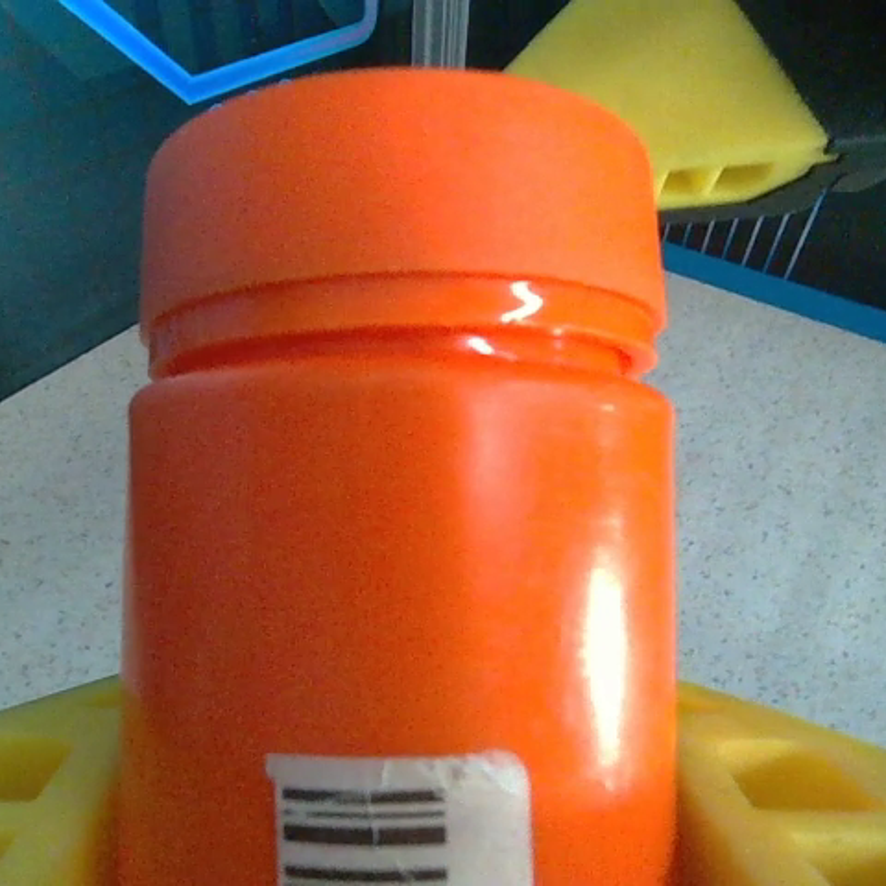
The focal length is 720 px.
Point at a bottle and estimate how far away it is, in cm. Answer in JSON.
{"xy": [394, 556], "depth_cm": 4.9}
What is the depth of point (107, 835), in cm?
5.7
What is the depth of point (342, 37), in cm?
61.0
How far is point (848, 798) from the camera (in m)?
0.058
